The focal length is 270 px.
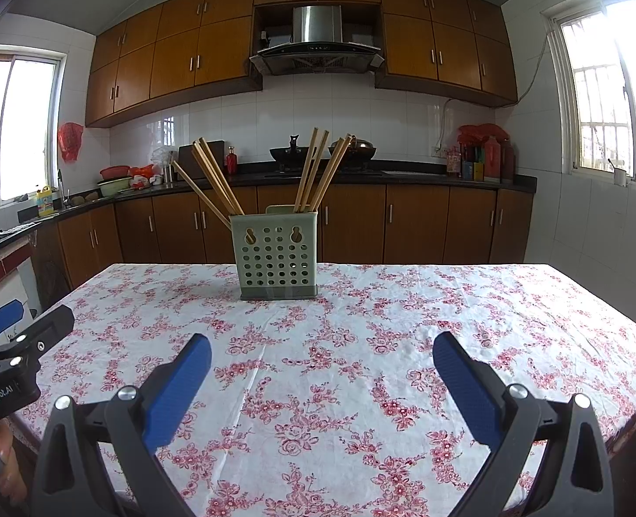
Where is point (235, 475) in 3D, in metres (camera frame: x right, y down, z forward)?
(-0.066, 0.169, 0.153)

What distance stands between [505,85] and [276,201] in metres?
1.944

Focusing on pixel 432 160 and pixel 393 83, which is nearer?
pixel 393 83

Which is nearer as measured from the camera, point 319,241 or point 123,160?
point 319,241

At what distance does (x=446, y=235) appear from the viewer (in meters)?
1.566

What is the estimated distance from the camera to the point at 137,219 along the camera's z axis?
61.12 inches

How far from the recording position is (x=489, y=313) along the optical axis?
1.184ft

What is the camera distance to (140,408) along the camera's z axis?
62 mm

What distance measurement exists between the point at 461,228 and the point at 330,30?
1617 mm

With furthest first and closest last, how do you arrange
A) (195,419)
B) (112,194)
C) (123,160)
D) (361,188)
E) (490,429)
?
(123,160), (112,194), (361,188), (195,419), (490,429)

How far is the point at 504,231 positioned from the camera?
5.032ft

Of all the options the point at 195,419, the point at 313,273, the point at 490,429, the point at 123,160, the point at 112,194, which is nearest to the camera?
the point at 490,429

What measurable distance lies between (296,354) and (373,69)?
6.921ft

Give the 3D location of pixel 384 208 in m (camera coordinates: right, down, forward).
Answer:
(0.387, -0.293, 1.522)

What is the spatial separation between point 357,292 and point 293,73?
1.966 meters

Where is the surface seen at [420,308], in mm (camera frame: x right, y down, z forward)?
(161, 78, 396)

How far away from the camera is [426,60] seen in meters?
1.352

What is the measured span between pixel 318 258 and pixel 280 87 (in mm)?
1362

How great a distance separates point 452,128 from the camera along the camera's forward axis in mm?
1833

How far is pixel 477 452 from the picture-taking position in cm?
15.5

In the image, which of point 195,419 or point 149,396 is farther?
point 195,419

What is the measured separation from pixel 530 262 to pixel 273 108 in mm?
2263

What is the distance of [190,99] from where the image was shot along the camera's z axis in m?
1.697
